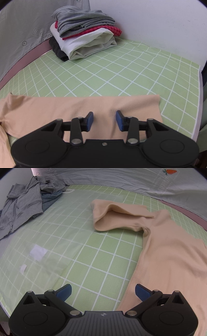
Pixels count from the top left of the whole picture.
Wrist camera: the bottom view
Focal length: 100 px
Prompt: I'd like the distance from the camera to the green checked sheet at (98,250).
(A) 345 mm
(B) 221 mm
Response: (B) 221 mm

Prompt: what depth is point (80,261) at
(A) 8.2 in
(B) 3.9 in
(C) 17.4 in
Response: (A) 8.2 in

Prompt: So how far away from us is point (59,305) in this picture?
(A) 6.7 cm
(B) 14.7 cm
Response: (A) 6.7 cm

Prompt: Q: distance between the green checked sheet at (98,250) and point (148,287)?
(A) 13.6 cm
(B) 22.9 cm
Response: (A) 13.6 cm

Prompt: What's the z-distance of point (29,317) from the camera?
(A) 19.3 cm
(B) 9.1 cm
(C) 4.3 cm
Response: (C) 4.3 cm

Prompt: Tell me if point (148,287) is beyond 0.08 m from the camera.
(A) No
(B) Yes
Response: (B) Yes

